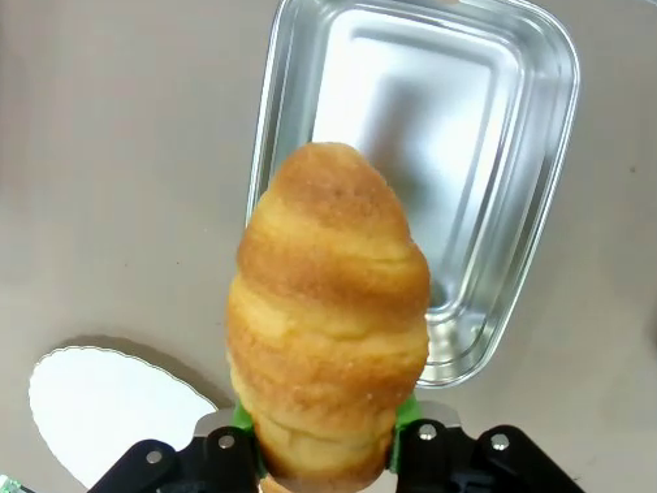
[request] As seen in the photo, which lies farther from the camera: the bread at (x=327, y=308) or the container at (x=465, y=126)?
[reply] container
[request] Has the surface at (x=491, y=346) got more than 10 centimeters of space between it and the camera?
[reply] yes
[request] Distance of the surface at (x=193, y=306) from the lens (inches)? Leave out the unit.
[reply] 11.6
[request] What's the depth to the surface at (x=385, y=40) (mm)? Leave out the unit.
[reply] 218
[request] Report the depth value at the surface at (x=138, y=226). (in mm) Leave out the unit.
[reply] 279
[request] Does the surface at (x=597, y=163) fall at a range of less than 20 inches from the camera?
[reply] yes
